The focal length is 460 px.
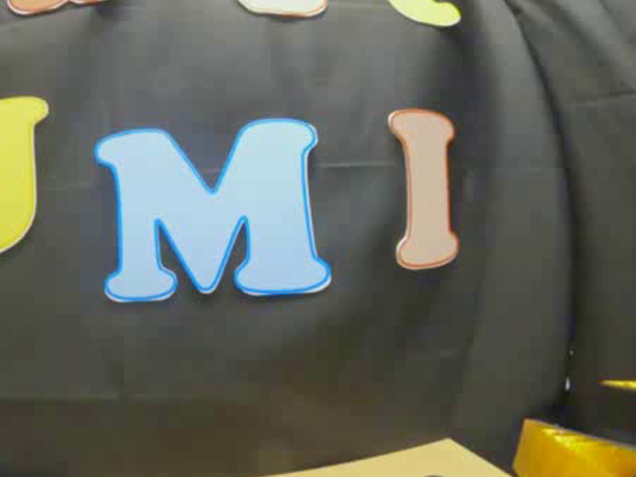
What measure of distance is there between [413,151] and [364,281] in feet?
0.802

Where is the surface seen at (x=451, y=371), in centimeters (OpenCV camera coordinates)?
(25.4, 24.5, 74.1)

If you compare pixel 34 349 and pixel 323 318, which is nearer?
pixel 34 349

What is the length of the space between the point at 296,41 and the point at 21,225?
525 millimetres

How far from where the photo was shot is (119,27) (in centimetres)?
55.5

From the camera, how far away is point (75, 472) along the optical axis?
49.6 centimetres

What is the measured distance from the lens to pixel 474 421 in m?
0.728

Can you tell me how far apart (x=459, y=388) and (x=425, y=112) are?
523mm

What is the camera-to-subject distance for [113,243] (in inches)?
21.98

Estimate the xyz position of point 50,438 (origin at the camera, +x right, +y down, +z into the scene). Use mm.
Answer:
(-357, 327, 489)

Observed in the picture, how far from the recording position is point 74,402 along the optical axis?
1.681 feet

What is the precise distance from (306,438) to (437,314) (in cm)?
30.9

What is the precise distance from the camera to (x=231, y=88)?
613 millimetres

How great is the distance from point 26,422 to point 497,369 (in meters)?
0.773

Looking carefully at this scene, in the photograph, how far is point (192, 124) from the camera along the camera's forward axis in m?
0.586

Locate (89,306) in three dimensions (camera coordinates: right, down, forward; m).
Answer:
(-0.305, 0.105, 0.537)

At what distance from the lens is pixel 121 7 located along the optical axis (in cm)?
55.8

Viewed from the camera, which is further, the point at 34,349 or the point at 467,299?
the point at 467,299

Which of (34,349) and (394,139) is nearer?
(34,349)

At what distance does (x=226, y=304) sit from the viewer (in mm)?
616

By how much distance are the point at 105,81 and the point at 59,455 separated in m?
0.627
